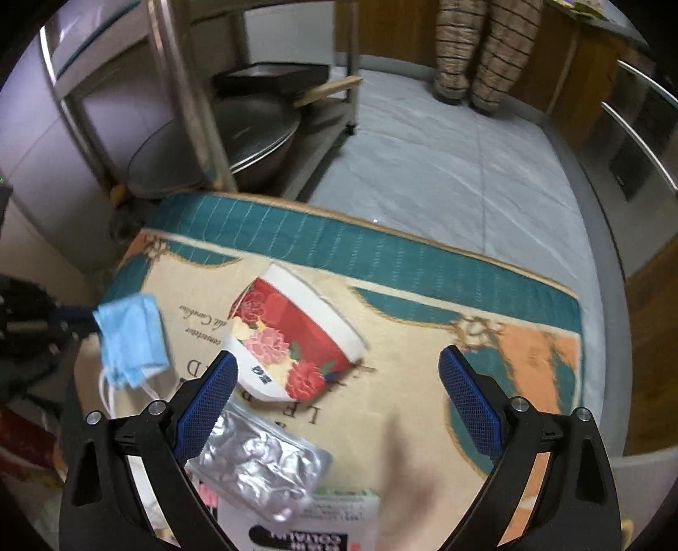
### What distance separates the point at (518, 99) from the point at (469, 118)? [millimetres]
472

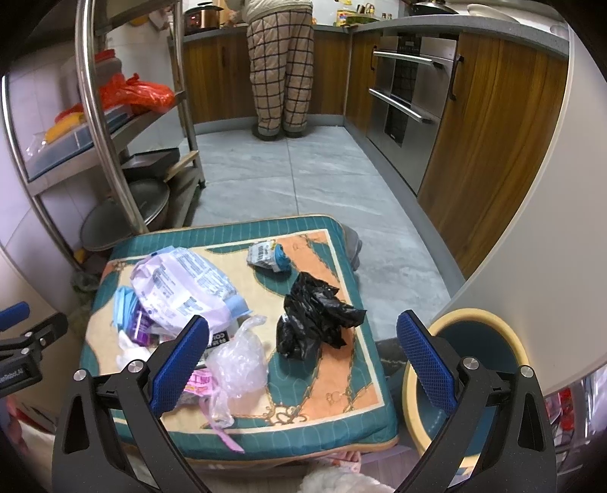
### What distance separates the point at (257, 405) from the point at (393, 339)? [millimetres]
399

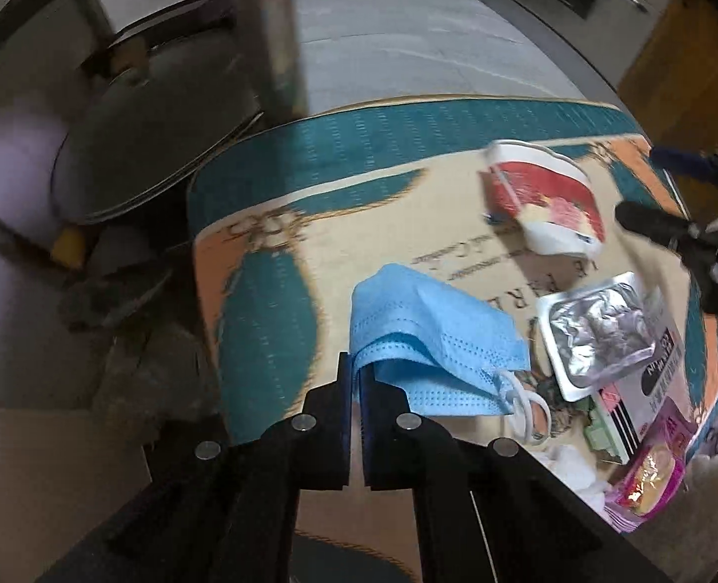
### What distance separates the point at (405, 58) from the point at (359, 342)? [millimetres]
734

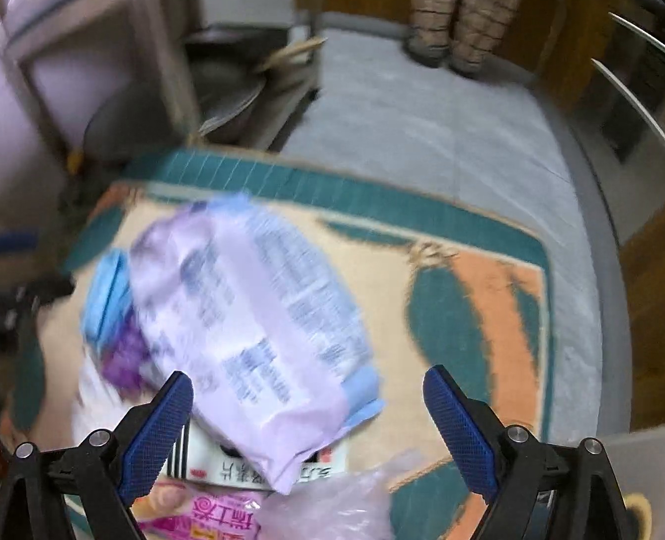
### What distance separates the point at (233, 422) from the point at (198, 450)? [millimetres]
52

